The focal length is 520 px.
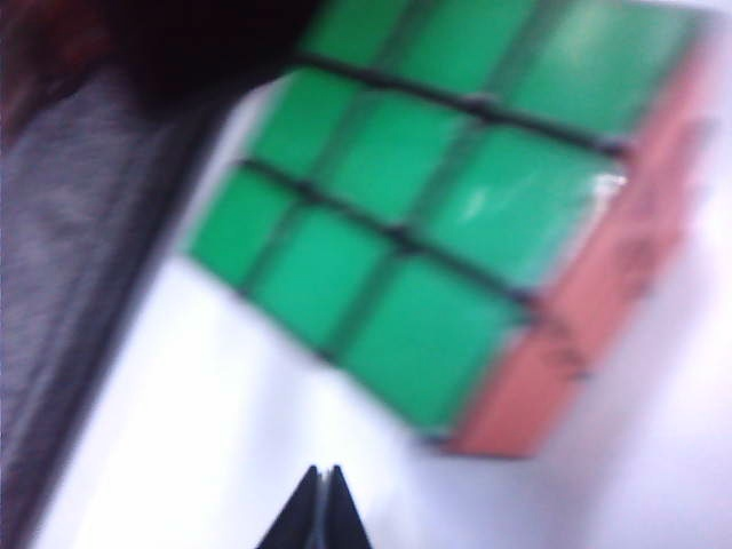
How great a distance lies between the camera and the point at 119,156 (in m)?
0.169

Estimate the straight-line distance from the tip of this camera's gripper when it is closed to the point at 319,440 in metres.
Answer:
0.031

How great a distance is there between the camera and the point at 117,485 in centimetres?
15.4

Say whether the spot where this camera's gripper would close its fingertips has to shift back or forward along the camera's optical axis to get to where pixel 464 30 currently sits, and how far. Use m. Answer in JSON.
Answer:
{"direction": "back", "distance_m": 0.022}

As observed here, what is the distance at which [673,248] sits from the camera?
0.098 metres

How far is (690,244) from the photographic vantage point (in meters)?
0.101

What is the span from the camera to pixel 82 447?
166mm

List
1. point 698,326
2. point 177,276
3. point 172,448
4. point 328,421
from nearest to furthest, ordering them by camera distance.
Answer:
point 698,326, point 328,421, point 172,448, point 177,276

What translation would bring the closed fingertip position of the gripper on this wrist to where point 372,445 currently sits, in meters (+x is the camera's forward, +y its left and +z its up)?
(0.024, -0.009, -0.003)

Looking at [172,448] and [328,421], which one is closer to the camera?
[328,421]

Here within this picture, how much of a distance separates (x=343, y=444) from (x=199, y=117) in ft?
0.387

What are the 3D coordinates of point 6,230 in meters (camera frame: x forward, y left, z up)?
(0.190, 0.133, 0.015)

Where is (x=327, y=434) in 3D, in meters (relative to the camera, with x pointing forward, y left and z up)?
(0.126, 0.011, -0.039)

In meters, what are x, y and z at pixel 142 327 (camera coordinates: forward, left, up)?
(0.170, 0.075, -0.018)

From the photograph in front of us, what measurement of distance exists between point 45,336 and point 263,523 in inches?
3.58

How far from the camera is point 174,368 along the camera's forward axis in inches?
6.20

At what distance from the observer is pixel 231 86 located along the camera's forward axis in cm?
11.1

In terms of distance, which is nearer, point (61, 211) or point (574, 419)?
point (574, 419)

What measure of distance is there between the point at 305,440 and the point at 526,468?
5.4cm

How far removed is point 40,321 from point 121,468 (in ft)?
0.172

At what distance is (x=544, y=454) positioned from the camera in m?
0.102

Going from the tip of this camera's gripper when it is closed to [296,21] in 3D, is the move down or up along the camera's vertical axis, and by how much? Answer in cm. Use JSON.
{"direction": "up", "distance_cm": 8.8}

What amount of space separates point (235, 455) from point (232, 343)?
3.1cm

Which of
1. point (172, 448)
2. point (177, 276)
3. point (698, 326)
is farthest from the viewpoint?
point (177, 276)

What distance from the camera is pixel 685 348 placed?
0.315 feet

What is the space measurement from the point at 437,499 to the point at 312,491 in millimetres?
35

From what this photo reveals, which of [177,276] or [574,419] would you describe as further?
[177,276]
